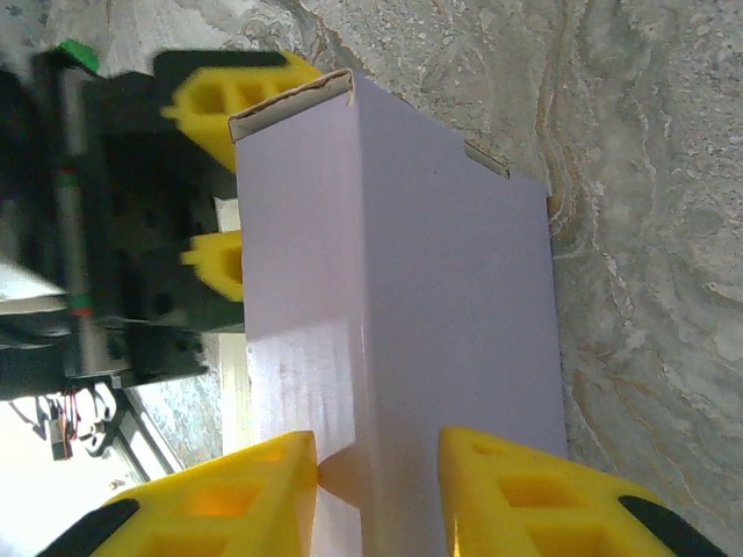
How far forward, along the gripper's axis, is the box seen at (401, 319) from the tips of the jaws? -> approximately 1.8 cm
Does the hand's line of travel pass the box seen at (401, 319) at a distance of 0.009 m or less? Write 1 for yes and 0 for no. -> 0
